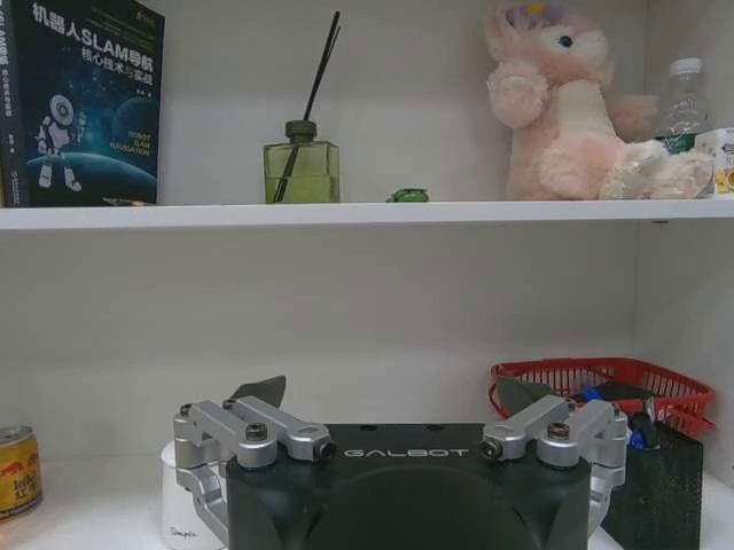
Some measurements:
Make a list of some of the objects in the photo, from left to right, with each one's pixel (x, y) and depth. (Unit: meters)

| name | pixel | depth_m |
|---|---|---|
| blue book | [80, 80] | 0.489 |
| white mug | [182, 528] | 0.448 |
| green glass diffuser bottle | [302, 170] | 0.578 |
| small green figurine | [403, 195] | 0.521 |
| pink plush toy | [549, 83] | 0.550 |
| black pen holder | [658, 505] | 0.430 |
| red plastic basket | [681, 401] | 0.527 |
| clear plastic bottle | [685, 112] | 0.551 |

